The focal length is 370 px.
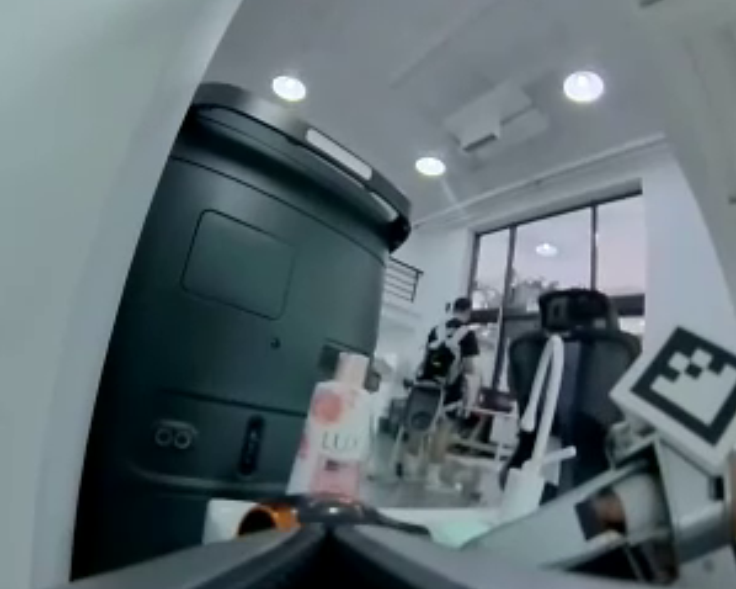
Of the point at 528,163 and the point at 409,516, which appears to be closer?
the point at 409,516

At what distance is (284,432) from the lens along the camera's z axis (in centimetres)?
52.9

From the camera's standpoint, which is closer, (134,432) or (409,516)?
(134,432)

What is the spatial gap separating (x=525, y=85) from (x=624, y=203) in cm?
241.8

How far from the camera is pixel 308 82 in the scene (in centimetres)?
512.6

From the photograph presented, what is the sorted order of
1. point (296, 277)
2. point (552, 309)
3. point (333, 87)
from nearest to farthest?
1. point (296, 277)
2. point (552, 309)
3. point (333, 87)

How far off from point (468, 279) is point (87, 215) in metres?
7.418

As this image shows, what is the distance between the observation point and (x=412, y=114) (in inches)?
219.33

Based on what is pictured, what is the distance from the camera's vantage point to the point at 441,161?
6.322 meters

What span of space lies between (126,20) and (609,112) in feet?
20.465

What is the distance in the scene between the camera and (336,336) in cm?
62.1

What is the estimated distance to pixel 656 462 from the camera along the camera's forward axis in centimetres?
15.3

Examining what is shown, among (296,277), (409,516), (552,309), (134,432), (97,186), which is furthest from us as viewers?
(552,309)

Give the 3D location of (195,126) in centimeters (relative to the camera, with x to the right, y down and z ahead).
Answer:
(-24.2, -25.0, 48.8)

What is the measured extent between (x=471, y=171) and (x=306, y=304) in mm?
6497

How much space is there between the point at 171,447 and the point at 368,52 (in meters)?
5.503

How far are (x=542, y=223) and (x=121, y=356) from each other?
23.394 ft

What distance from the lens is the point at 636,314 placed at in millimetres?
4887

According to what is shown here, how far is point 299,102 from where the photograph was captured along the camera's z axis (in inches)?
217.10

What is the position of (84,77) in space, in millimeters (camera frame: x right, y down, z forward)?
(-149, -125, 157)

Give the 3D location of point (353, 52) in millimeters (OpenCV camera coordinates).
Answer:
(-128, -3287, 4694)

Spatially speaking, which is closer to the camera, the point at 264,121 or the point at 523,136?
the point at 264,121

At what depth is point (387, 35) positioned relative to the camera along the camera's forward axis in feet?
14.515
